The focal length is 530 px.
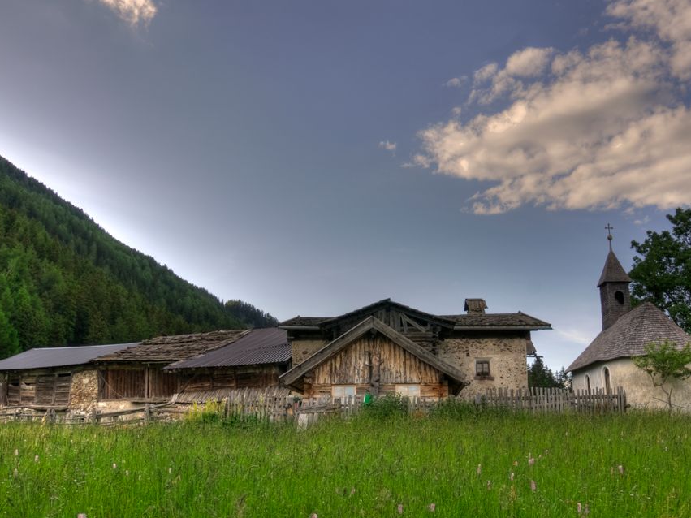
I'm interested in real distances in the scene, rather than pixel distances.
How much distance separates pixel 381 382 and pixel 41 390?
2939 centimetres

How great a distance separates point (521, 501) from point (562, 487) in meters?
0.95

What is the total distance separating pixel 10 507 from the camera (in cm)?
415

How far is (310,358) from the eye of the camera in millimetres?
20146

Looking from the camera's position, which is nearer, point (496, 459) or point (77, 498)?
point (77, 498)

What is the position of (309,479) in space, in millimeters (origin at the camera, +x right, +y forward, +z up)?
(-342, 5095, -2145)

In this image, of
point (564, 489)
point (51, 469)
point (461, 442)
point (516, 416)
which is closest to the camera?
point (564, 489)

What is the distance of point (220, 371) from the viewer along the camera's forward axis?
30.8 m

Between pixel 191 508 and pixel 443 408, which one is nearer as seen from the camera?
pixel 191 508

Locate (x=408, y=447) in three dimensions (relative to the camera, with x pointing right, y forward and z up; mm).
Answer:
(912, 7473, -2709)

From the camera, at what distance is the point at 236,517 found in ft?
10.9

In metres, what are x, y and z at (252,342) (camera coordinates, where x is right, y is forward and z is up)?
(-6.12, 35.27, -5.59)

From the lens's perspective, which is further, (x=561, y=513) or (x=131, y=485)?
(x=131, y=485)

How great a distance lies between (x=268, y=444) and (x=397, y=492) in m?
4.36

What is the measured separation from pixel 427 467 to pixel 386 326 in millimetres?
14521

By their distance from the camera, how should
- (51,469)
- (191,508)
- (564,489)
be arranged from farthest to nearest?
(51,469)
(564,489)
(191,508)

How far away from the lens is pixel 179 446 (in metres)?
7.71

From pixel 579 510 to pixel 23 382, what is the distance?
1728 inches

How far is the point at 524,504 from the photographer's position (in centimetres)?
415

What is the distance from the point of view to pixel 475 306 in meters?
37.1

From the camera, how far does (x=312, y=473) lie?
5.37 meters

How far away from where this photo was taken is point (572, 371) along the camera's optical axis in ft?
126

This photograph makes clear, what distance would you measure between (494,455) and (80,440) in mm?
6362
